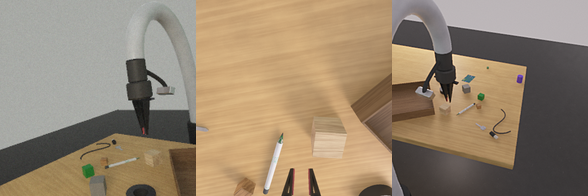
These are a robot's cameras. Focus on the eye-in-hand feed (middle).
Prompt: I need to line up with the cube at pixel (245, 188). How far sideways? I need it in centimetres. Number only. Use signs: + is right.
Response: -8.4

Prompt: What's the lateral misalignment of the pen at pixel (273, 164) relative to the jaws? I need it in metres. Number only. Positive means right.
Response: -0.041

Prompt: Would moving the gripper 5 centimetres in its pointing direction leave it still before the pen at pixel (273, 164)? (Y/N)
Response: Y

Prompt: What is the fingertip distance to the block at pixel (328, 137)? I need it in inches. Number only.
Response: 2.2

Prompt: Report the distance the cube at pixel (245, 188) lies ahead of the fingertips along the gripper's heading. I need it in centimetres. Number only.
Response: 6.8

